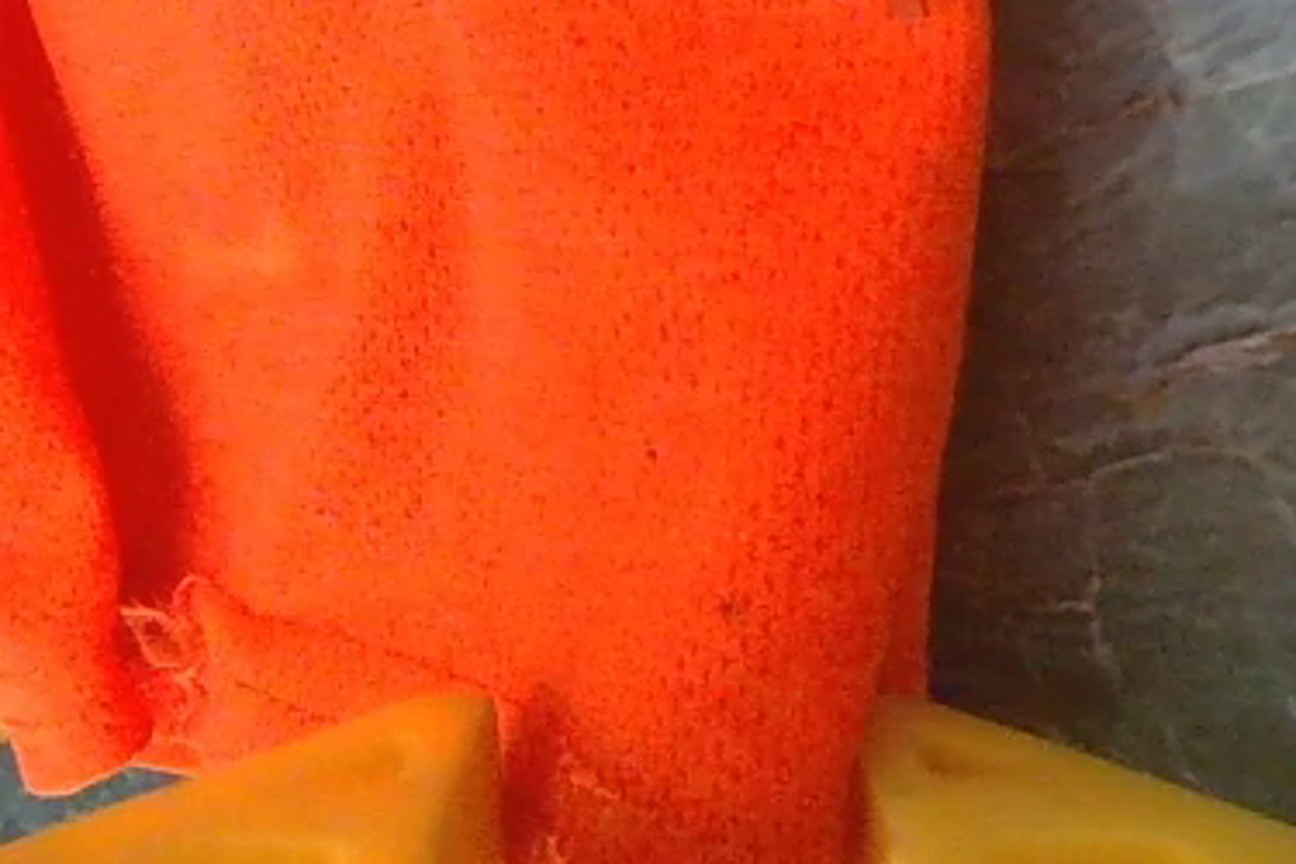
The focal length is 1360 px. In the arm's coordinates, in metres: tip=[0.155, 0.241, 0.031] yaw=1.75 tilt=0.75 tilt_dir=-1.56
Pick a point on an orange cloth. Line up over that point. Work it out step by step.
Orange cloth: pixel (468, 46)
Where the gripper would land: (662, 752)
Error right in the image: about -0.020 m
Error up in the image: about 0.046 m
Image right, in the arm's axes = (cos(yaw), sin(yaw)) = (cos(1.75), sin(1.75)) = (-0.178, 0.984)
Image up, in the arm's axes = (-sin(yaw), cos(yaw)) = (-0.984, -0.178)
Move = error right * image right + error up * image up = -0.020 * (-0.178, 0.984) + 0.046 * (-0.984, -0.178) = (-0.042, -0.028) m
Goal = tip + move = (0.155, 0.241) + (-0.042, -0.028) = (0.113, 0.213) m
Length of the move = sqrt((-0.042)^2 + (-0.028)^2) = 0.050 m
Lined up to begin with (within 0.02 m)? 0.050 >= 0.02, so no
